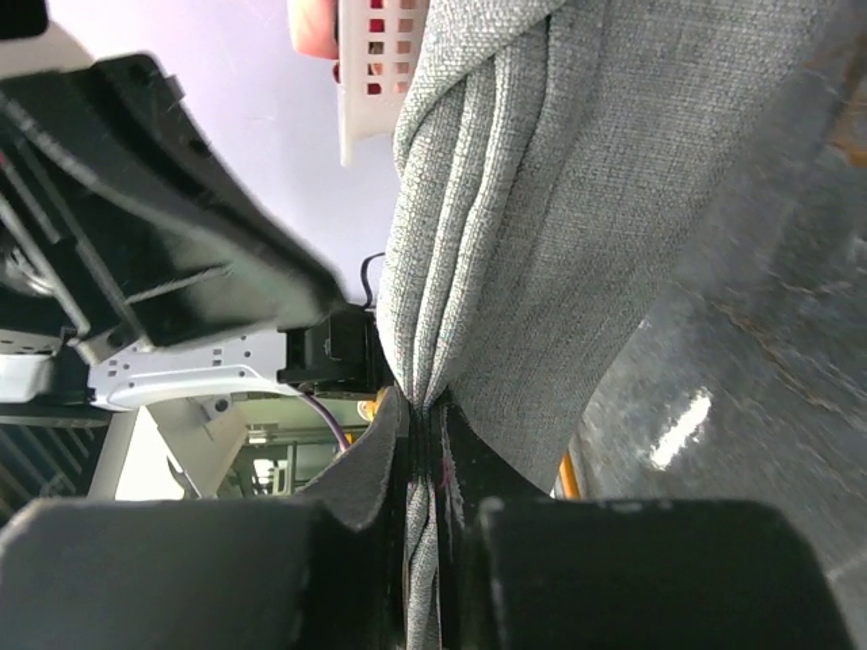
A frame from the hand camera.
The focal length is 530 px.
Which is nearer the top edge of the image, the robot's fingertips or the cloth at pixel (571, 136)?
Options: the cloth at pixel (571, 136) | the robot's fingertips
the cloth at pixel (571, 136)
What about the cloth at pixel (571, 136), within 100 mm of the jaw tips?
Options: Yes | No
Yes
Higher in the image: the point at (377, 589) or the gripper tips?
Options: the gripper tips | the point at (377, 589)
the gripper tips
